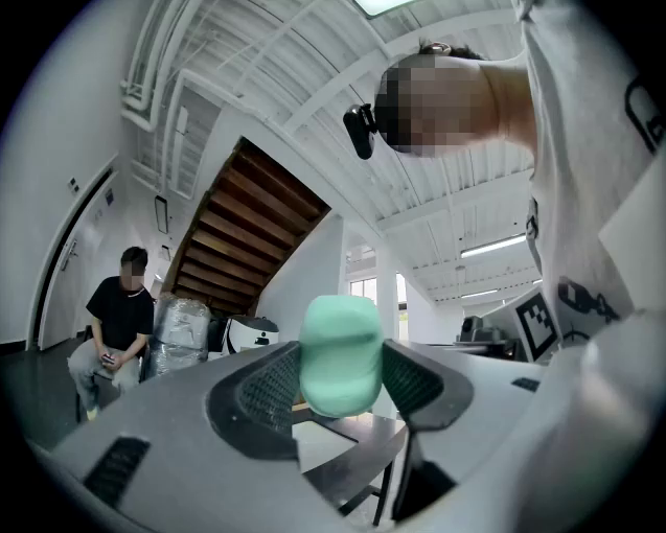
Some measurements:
The difference in camera distance, the spot at column 439, row 327 minus the spot at column 402, row 207, is 10.8 ft.
The nearer to the camera, of the spot at column 278, row 226 and the spot at column 261, row 296, is the spot at column 278, row 226.
The spot at column 420, row 226 lies at a distance from the spot at column 278, row 226 of about 6.7 ft.
Of the spot at column 420, row 226 and the spot at column 231, row 213, the lower depth value goes to the spot at column 231, row 213.
The spot at column 443, row 186 has a depth from the camera of 5.0 ft.
The spot at column 443, row 186 and the spot at column 439, row 327 sit about 18.8 ft from each other.
